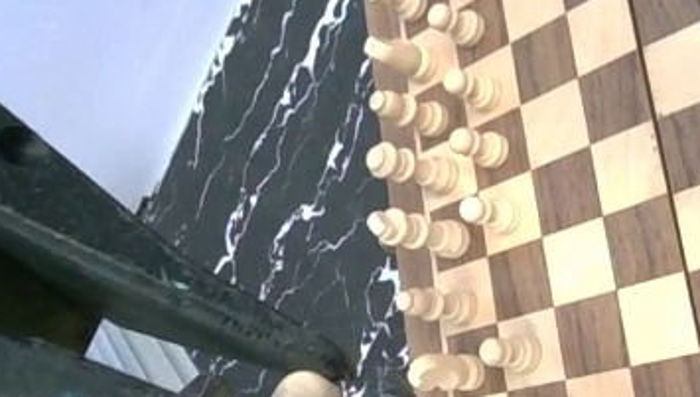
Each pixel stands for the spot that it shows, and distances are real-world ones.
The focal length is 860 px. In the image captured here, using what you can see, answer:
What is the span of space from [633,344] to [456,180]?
0.118 metres

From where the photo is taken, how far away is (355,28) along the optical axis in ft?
1.692

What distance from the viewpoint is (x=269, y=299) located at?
0.537m

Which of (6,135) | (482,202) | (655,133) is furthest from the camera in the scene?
(482,202)

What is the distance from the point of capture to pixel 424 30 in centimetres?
43.7

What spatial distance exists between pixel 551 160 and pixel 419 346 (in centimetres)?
10.7

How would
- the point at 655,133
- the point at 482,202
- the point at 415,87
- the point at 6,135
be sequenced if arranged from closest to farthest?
1. the point at 6,135
2. the point at 655,133
3. the point at 482,202
4. the point at 415,87

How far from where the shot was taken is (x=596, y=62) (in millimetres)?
361

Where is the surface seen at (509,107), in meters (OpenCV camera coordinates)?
(0.071, -0.040, 0.390)

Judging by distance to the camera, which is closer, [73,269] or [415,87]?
[73,269]

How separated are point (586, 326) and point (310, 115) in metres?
0.247

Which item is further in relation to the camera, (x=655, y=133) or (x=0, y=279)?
(x=655, y=133)

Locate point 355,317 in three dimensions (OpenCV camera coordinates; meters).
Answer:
(0.003, 0.067, 0.477)

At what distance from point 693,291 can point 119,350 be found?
18.71 inches

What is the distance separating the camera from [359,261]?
0.482 m

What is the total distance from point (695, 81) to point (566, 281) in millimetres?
91

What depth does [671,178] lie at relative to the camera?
0.327 metres

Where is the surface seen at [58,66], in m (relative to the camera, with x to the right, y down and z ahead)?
(-0.213, -0.095, 0.633)

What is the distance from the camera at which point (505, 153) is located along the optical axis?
385mm

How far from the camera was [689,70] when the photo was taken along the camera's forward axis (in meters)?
0.330

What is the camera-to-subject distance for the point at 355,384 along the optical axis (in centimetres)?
46.7

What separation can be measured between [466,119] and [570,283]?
9.9 cm
